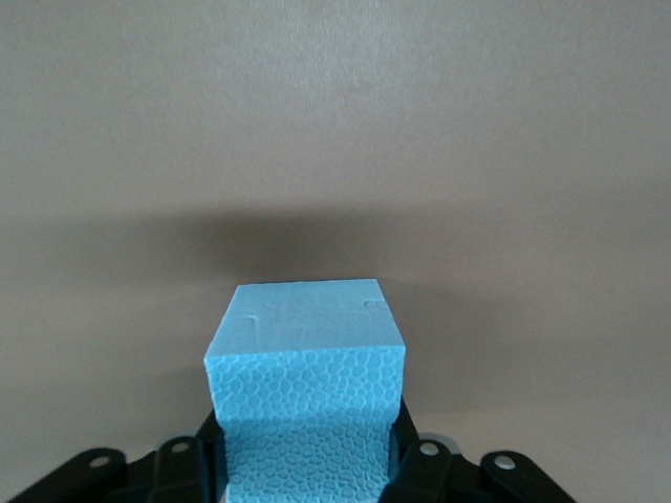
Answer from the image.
the spot at column 7, row 223 camera depth: 5.9 in
the spot at column 462, row 99 depth estimate: 5.9 in
the spot at column 222, row 417 depth estimate: 4.9 in
the spot at column 535, row 60 z distance from camera: 5.8 in
camera range to the spot at column 410, row 154: 6.1 in
d(the spot at column 535, row 60, the spot at column 462, row 99): 1.2 in
the spot at column 353, row 47 camera range: 5.6 in
